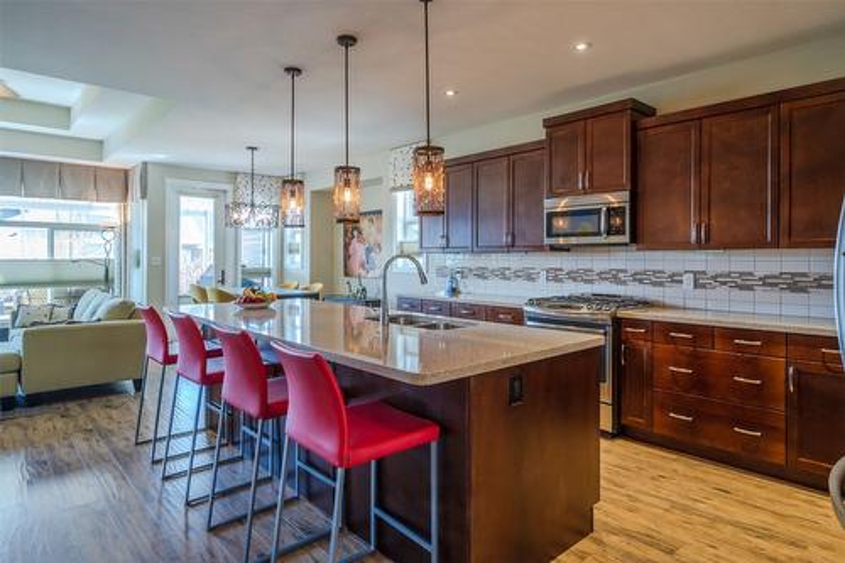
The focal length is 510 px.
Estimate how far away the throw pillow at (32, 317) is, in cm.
516.0
